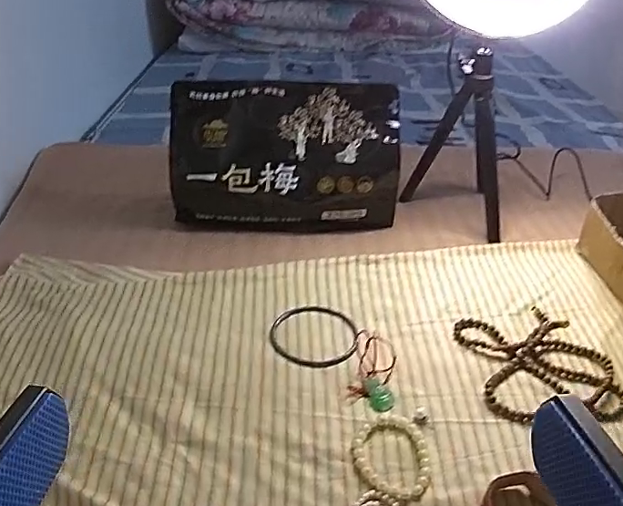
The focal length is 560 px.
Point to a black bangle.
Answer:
(311,336)

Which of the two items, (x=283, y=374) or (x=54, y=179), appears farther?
(x=54, y=179)

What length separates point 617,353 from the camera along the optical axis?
1.414ft

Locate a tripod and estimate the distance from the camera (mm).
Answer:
(485, 116), 557 mm

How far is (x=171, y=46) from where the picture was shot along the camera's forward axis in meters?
1.334

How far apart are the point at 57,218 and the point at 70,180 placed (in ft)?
0.298

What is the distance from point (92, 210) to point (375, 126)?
0.327 m

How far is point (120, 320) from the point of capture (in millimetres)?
452

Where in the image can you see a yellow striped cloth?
[128,389]

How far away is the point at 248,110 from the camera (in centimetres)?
55.1

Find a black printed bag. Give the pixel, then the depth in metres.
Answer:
(283, 166), 0.562 metres

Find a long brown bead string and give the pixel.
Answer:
(538,366)

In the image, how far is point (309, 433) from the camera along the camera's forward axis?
0.371m

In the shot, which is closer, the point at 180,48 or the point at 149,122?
the point at 149,122

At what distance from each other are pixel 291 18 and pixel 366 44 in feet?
0.632

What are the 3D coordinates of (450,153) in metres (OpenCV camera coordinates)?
(0.197, -0.139, 0.771)

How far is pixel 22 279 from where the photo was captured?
19.06 inches

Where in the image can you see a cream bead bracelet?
(390, 462)

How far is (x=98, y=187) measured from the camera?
25.43 inches

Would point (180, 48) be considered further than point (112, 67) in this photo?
Yes

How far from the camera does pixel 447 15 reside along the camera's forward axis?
1.597ft

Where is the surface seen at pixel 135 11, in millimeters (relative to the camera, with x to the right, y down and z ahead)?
(-382, -525, 1103)

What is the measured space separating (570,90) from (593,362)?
3.027 ft
